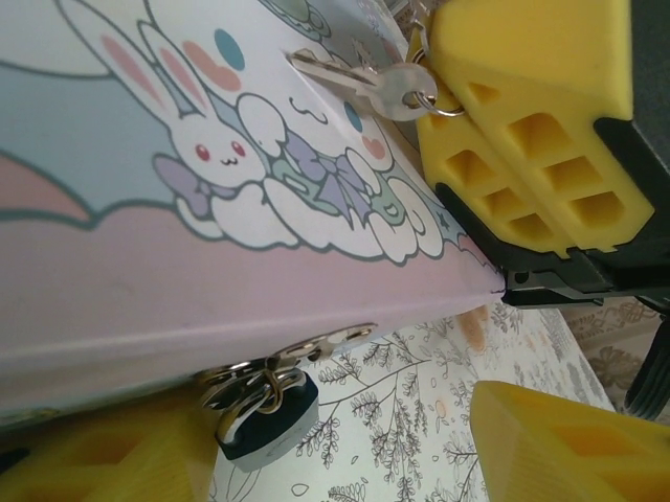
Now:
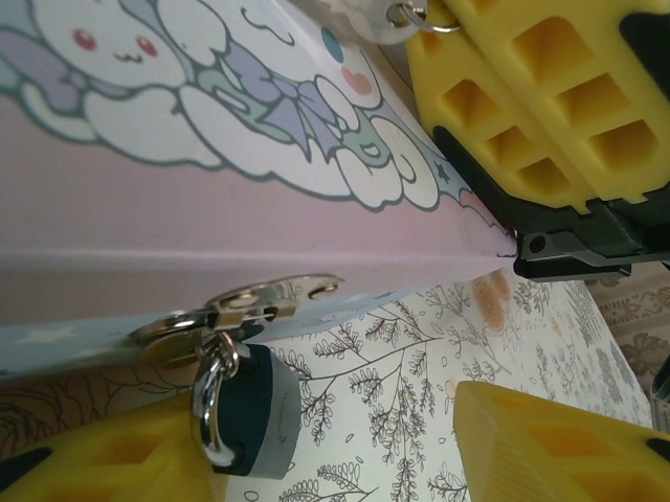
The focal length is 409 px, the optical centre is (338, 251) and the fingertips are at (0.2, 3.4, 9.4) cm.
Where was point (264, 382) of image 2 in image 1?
[299, 411]
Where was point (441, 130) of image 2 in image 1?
[443, 186]
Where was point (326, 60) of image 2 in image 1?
[350, 132]
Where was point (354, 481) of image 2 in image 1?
[360, 500]
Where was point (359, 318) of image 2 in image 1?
[359, 346]
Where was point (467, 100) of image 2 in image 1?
[466, 164]
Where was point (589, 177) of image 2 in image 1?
[569, 230]
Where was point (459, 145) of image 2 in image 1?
[458, 199]
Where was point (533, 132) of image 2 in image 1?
[523, 193]
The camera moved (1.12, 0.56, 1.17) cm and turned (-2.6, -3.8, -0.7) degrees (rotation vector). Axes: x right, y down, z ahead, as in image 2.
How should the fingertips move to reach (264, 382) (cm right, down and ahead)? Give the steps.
In image 1: (299, 411)
Lens distortion: small
Without the rotation = (299, 411) rotated by (2.6, 3.8, 0.7) degrees = (325, 389)
Shift in x = 325 - 264 = 61 px
Pixels from centre = 325 - 338 = -13 px
Depth = (focal length × move right - pixels from centre × move ahead) / shift = (409 × 1.12 - (-13) × 1.17) / 61 = (458.08 - (-15.21)) / 61 = 473.29 / 61 = 7.8 cm
Right of the camera = (x - centre x) × depth / focal length = (264 - 338) × 7.8 / 409 = -1.4 cm
Down from the camera = (y - centre y) × depth / focal length = (382 - 251) × 7.8 / 409 = 2.5 cm
Offset = (right, down, depth) - fingertips = (-1.4, 2.5, 7.8) - (0.2, 3.4, 9.4) = (-1.6, -0.9, -1.6) cm
Between the fingers? maybe
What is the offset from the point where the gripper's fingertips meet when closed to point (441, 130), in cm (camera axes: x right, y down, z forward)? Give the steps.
In image 1: (443, 186)
Lens distortion: small
Without the rotation = (443, 186) rotated by (2.6, 3.8, 0.7) degrees = (474, 167)
Shift in y = 167 - 130 = 37 px
Pixels from centre = 167 - 251 = -84 px
Depth = (focal length × move down - pixels from centre × move ahead) / shift = (409 × 0.56 - (-84) × 1.17) / 37 = (229.04 - (-98.28)) / 37 = 327.32 / 37 = 8.8 cm
Right of the camera = (x - centre x) × depth / focal length = (441 - 338) × 8.8 / 409 = 2.2 cm
Down from the camera = (y - centre y) × depth / focal length = (130 - 251) × 8.8 / 409 = -2.6 cm
Offset = (right, down, depth) - fingertips = (2.2, -2.6, 8.8) - (0.2, 3.4, 9.4) = (2.0, -6.0, -0.6) cm
Between the fingers? no
